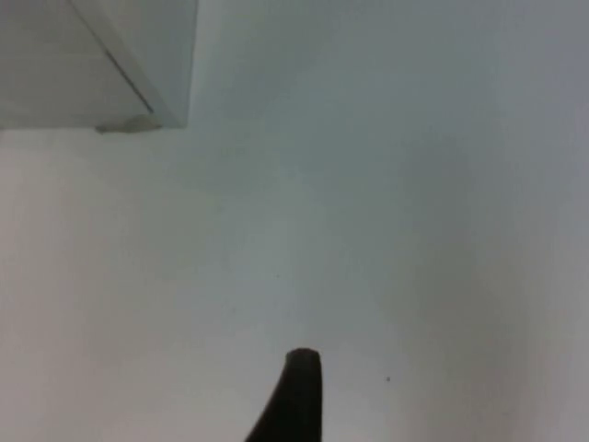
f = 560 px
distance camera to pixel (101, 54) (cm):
34.7
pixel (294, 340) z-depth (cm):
37.9
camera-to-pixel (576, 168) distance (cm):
39.4
